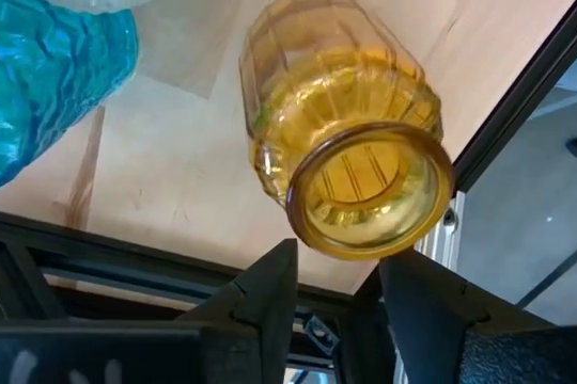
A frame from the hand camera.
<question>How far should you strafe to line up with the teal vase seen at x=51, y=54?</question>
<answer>8.0 centimetres left</answer>
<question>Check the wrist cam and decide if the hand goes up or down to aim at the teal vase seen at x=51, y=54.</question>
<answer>up</answer>
